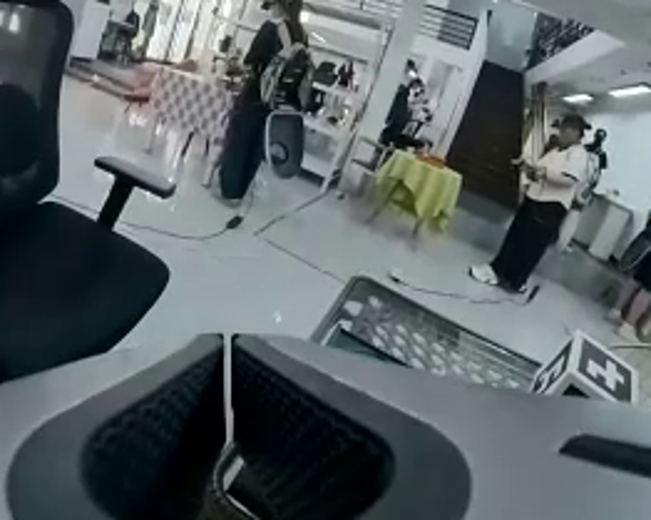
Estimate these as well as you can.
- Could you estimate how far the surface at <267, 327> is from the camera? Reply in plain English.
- The surface at <267, 327> sits about 1.7 meters away.
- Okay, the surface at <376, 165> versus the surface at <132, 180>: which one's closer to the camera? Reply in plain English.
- Pretty sure it's the surface at <132, 180>.
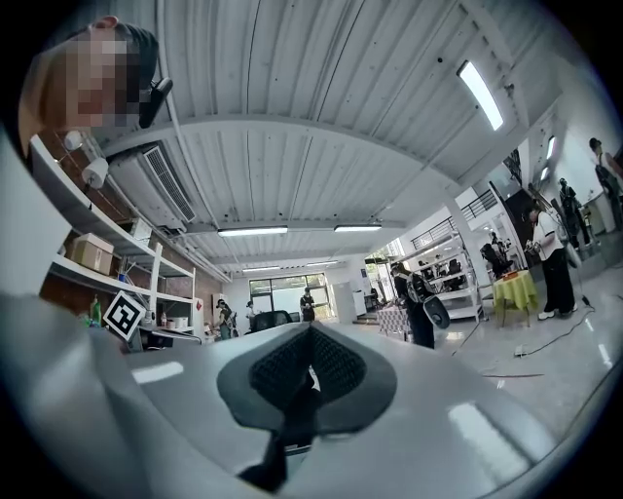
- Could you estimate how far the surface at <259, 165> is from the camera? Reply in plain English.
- The surface at <259, 165> sits about 1.7 meters away.
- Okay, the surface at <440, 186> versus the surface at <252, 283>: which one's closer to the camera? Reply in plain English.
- Pretty sure it's the surface at <440, 186>.
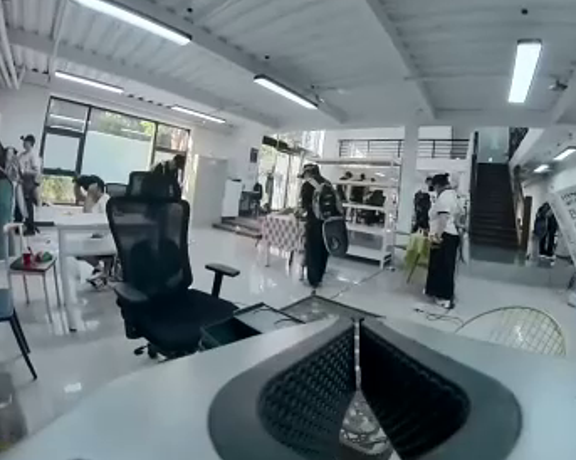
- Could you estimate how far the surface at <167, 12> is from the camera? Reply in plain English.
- The surface at <167, 12> sits about 2.1 meters away.
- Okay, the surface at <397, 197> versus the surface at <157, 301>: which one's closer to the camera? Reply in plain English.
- Pretty sure it's the surface at <157, 301>.
